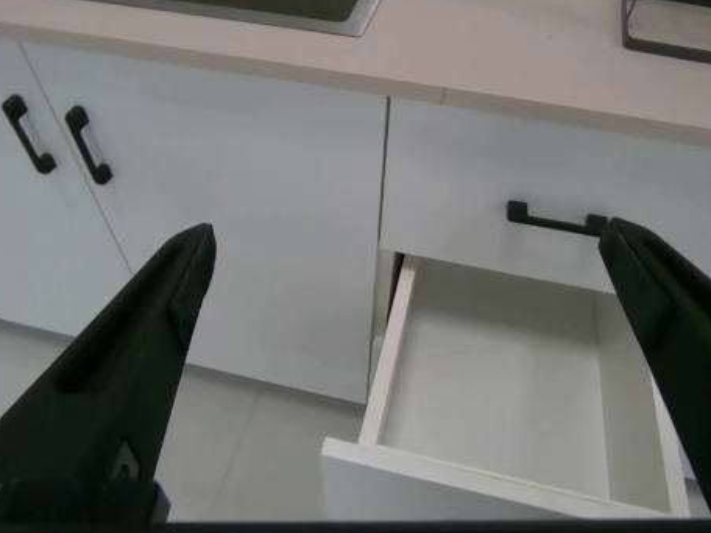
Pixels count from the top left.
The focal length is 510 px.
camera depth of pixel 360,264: 67cm
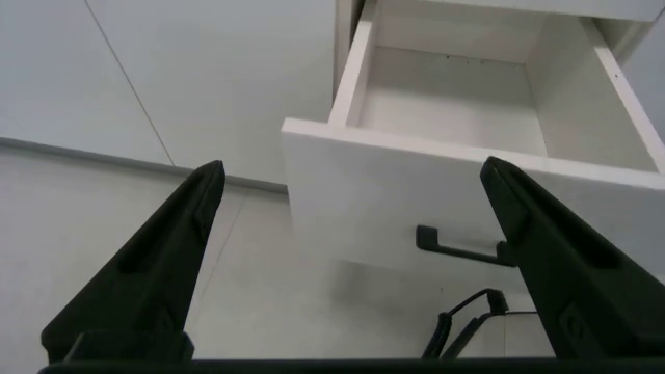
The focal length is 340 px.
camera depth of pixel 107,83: 66cm
